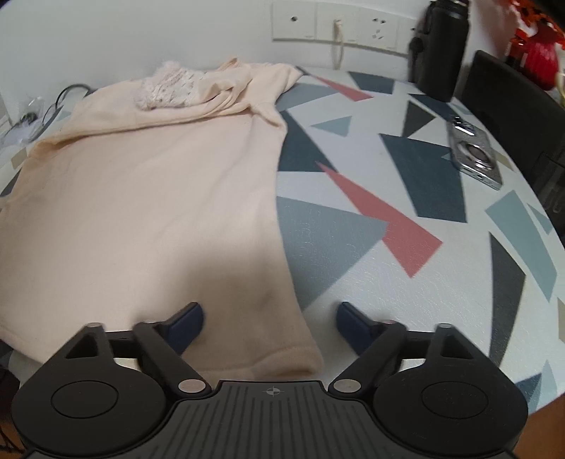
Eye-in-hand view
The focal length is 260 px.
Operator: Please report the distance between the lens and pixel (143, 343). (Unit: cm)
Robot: 7.2 cm
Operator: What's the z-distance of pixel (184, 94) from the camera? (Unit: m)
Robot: 0.313 m
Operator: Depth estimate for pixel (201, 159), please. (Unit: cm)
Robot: 26.7 cm
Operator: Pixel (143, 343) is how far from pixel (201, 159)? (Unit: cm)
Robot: 23.2 cm
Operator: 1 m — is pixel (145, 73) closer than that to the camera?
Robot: yes
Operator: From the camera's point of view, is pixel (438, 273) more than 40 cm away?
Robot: no
